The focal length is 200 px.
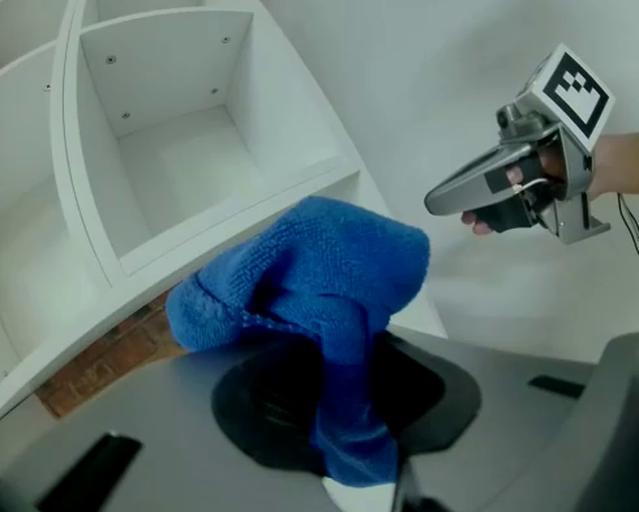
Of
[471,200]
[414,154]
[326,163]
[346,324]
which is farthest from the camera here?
[414,154]

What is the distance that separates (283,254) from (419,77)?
54.8 cm

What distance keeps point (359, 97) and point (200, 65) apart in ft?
1.40

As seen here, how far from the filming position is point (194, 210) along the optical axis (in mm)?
357

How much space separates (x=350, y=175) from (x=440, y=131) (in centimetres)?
34.7

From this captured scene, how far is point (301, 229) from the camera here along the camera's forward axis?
0.08 meters

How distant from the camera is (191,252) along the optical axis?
0.474ft

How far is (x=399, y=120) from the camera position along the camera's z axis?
422 mm

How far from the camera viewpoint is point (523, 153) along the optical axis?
89mm

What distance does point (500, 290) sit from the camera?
1.571ft

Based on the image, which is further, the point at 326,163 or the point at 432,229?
the point at 432,229

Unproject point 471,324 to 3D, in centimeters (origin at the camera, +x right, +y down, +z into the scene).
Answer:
(59.0, 29.4, 64.1)

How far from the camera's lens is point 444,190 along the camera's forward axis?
0.15 metres

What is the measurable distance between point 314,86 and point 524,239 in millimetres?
596

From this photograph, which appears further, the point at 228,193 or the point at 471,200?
the point at 228,193

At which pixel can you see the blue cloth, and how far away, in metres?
(320, 265), 0.083 metres

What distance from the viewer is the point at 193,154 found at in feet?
1.16

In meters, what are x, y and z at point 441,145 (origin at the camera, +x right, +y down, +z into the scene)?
(0.303, -0.273, 0.387)
